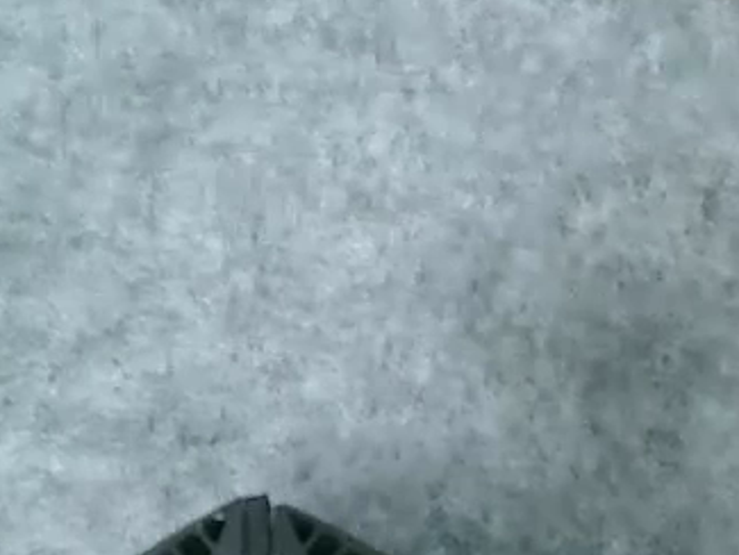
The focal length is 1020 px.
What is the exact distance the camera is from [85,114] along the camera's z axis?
0.583 feet

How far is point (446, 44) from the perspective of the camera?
19.4 centimetres

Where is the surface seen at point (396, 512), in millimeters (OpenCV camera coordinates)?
(4, 37, 157)

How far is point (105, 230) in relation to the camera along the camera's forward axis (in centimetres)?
17.0

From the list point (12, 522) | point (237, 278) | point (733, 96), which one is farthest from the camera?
point (733, 96)

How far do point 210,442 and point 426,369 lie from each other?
0.037 meters

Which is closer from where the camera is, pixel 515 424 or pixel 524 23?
pixel 515 424

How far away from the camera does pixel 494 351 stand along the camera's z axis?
17.0 centimetres

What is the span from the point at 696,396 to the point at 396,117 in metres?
0.071

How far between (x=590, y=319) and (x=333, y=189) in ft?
0.161

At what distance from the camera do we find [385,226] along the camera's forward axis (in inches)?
6.96

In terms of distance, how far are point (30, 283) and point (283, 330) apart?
4.1 cm

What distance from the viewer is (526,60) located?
0.195 m

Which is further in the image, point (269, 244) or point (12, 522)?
point (269, 244)

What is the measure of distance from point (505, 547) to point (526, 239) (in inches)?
2.09

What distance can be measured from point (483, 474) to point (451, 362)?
19mm

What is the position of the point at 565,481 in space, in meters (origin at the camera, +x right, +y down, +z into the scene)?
(0.031, 0.032, 0.163)

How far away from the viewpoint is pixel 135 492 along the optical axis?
0.153m

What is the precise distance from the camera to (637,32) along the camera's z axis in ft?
0.658

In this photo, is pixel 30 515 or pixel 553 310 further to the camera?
pixel 553 310

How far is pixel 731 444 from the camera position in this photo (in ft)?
0.555

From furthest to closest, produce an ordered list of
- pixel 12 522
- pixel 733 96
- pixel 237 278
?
pixel 733 96, pixel 237 278, pixel 12 522

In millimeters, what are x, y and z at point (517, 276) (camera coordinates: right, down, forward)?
(25, 0, 176)
